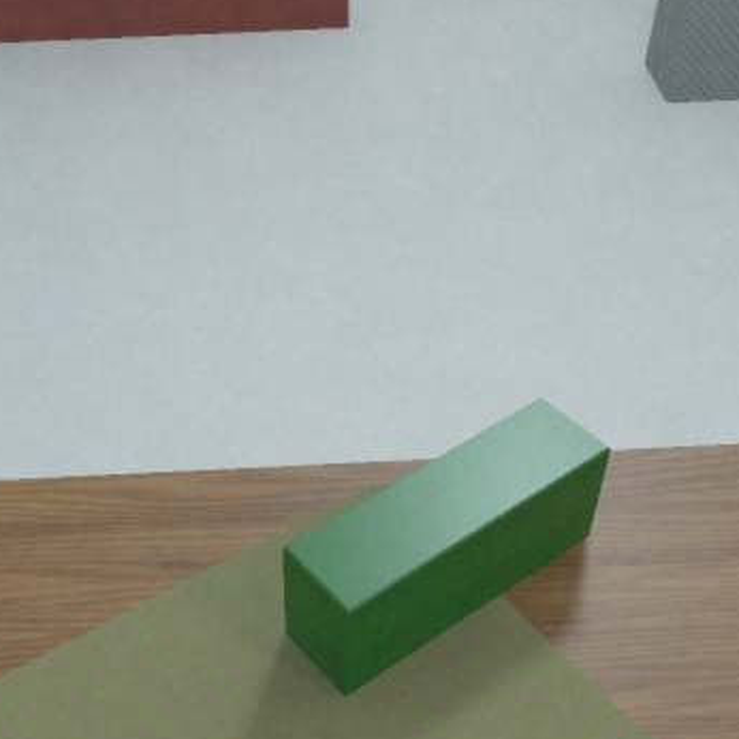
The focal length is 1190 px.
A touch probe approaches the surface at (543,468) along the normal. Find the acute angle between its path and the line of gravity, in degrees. 0
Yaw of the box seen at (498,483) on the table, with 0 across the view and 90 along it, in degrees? 40
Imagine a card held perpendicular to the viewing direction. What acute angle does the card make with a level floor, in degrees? 49
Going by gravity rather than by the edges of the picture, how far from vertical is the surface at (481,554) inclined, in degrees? 0
